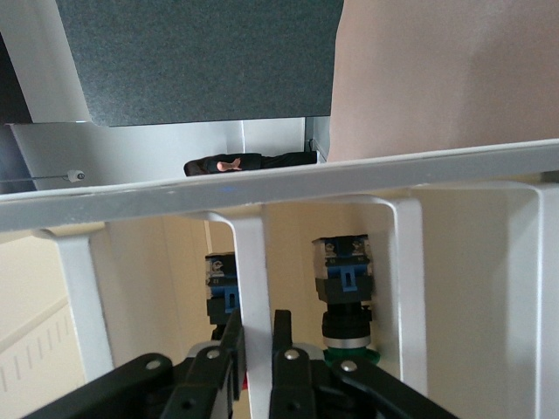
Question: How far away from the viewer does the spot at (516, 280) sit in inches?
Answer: 6.8

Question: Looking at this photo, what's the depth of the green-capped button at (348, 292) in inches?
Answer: 7.8

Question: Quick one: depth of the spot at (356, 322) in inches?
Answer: 7.8

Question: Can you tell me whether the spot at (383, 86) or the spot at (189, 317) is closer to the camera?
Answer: spot at (189, 317)

